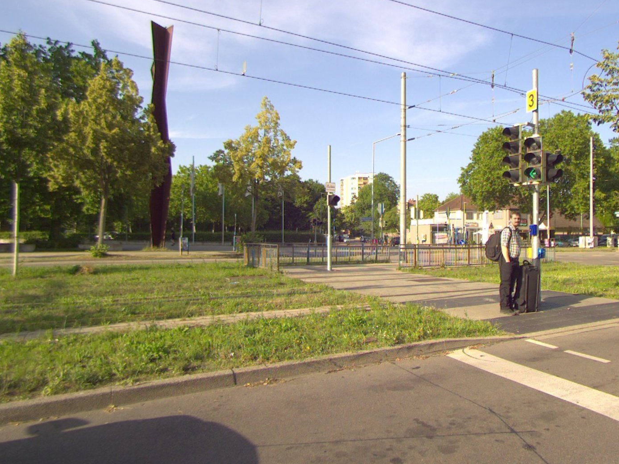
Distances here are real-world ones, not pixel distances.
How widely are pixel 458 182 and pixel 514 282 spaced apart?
176ft

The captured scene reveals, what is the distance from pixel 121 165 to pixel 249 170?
784 centimetres

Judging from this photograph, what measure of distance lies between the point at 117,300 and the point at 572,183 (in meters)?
52.2

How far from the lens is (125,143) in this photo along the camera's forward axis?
26.3 metres

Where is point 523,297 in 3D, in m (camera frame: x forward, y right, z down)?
(7.39, 3.73, 1.10)

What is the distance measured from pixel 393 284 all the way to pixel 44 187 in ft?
109

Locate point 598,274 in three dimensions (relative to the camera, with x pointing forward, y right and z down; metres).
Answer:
(13.18, 9.17, 1.29)

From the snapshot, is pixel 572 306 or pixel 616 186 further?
pixel 616 186

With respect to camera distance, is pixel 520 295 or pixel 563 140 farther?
pixel 563 140

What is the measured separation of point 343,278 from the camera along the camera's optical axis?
40.3 feet

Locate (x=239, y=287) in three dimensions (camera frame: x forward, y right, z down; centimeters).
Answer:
(1069, -163, 126)

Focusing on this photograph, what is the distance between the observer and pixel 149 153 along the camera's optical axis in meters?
26.8

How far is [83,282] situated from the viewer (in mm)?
11867

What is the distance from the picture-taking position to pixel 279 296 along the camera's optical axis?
30.0 ft

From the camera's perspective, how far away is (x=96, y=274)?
1351 cm

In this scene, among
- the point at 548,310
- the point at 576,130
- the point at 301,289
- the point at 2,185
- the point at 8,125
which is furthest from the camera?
the point at 576,130

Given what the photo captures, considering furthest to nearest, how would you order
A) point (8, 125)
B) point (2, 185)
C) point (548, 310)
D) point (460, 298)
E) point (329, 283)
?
point (2, 185), point (8, 125), point (329, 283), point (460, 298), point (548, 310)

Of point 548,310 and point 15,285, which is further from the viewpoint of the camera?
point 15,285

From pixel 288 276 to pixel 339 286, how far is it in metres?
2.48

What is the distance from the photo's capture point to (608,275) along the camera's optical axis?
1272 cm

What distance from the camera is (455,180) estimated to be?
58.3 meters

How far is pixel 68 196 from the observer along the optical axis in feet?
119

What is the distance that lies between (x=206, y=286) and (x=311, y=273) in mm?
4226
